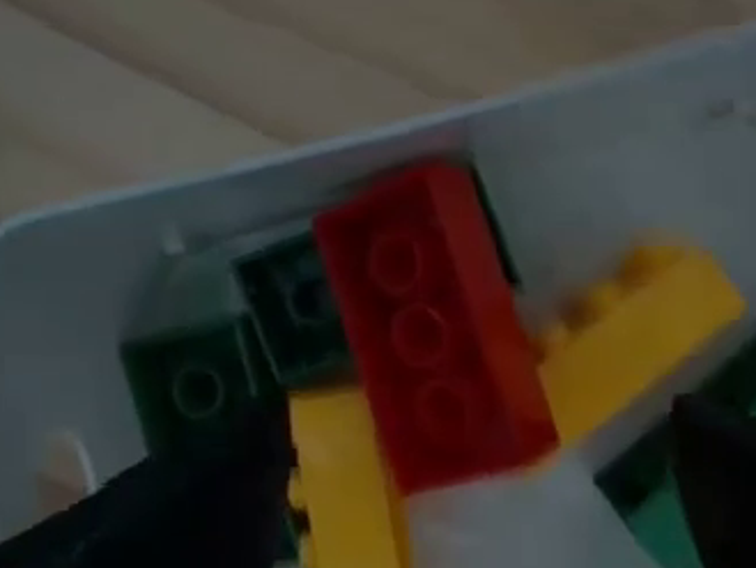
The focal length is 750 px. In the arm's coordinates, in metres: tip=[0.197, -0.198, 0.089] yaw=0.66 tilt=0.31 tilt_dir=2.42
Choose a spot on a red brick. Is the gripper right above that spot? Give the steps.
Red brick: pixel (433, 327)
Going straight down, the gripper lands at: (479, 374)
Gap right in the image: about -0.010 m
Gap up in the image: about 0.009 m
Image right, in the arm's axes = (cos(yaw), sin(yaw)) = (cos(0.66), sin(0.66)) = (0.790, 0.613)
Image up, in the arm's axes = (-sin(yaw), cos(yaw)) = (-0.613, 0.790)
Move = gap right * image right + gap up * image up = -0.010 * (0.790, 0.613) + 0.009 * (-0.613, 0.790) = (-0.013, 0.001) m
Goal = tip + move = (0.197, -0.198) + (-0.013, 0.001) = (0.184, -0.197) m
Distance to move = sqrt((-0.013)^2 + 0.001^2) = 0.013 m
Lined up (within 0.02 m)? 0.013 < 0.02, so yes
